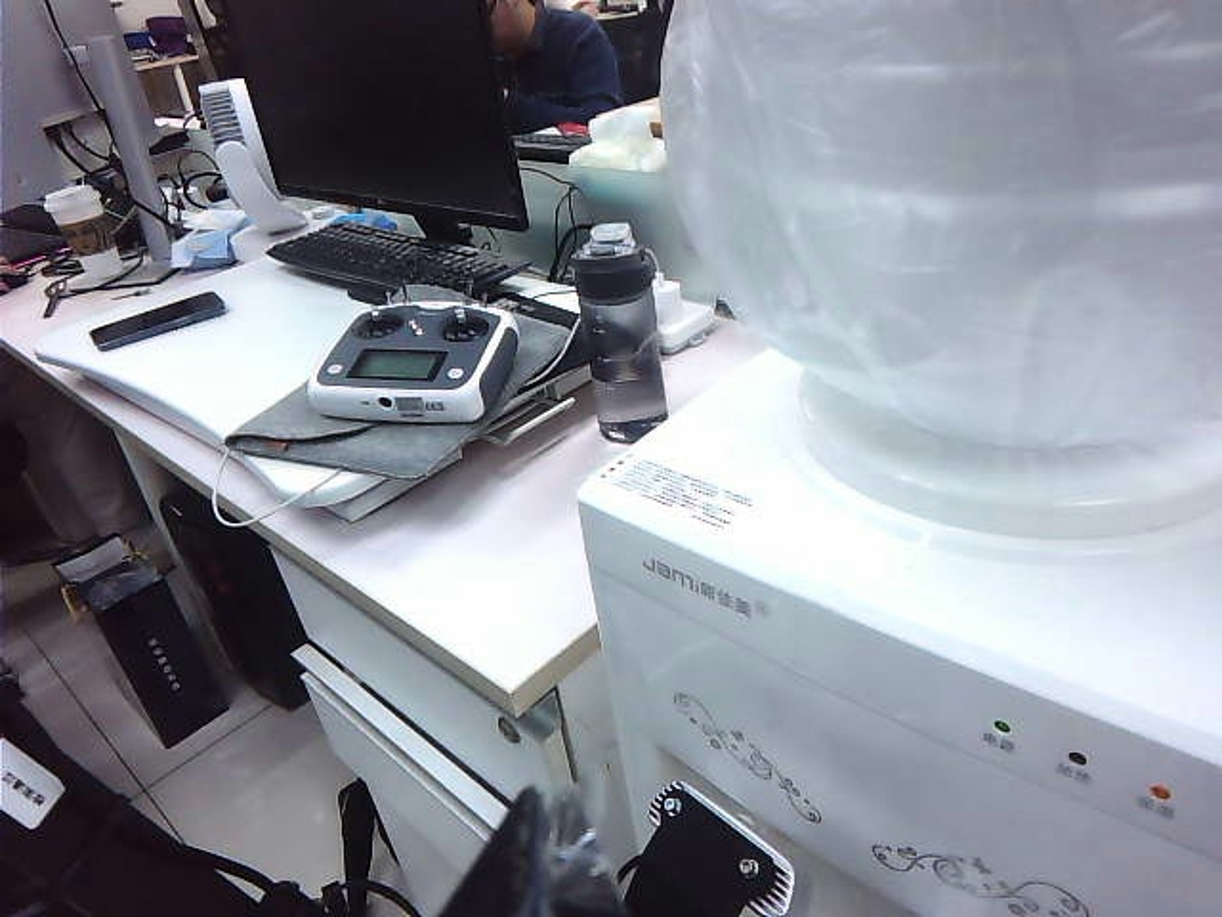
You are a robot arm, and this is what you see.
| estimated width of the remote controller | 17.7 cm |
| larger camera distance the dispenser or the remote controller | the remote controller |
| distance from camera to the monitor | 107.5 cm |
